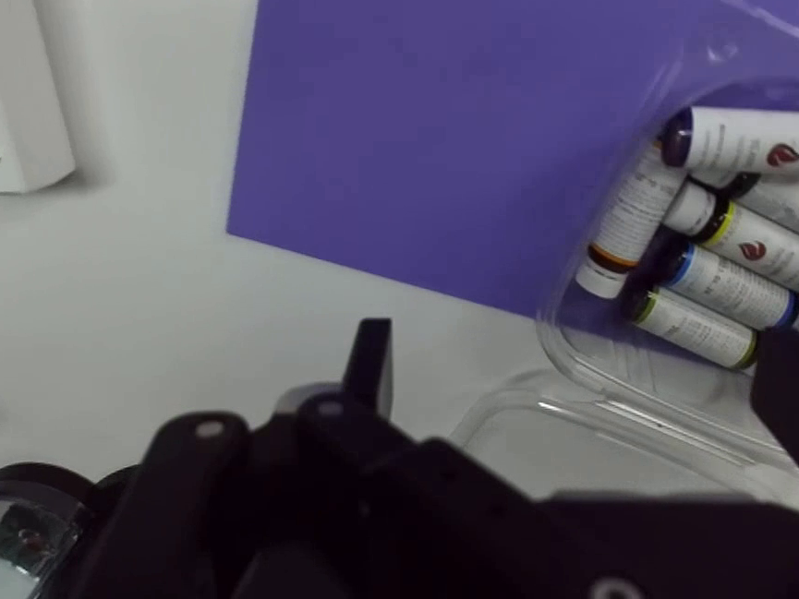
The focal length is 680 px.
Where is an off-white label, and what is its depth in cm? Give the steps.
Pixel: (744, 140)
Edges: (756, 172), (760, 111)
Span in the image = √((760 - 756)² + (172 - 111)²) = 61 px
Actual span ≈ 2.3 cm
Depth = focal length × actual span / span in the image = 680 × 2.3 / 61 = 25.6 cm
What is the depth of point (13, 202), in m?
0.345
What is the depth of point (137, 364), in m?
0.381
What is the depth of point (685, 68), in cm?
29.0
